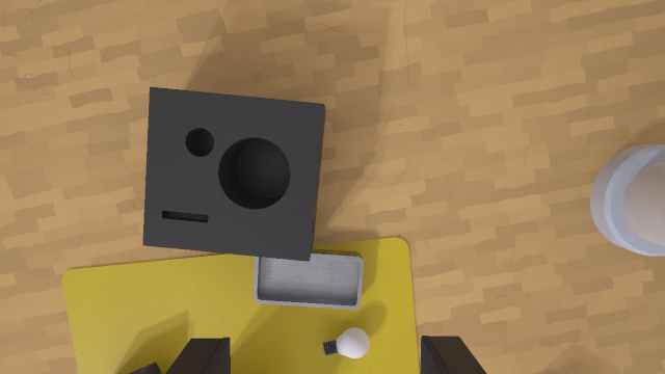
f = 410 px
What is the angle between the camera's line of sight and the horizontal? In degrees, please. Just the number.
83

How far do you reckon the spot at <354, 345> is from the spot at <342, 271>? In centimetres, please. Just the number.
6

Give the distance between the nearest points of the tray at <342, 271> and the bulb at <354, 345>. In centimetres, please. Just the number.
2

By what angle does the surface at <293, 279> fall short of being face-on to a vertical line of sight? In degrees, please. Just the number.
0

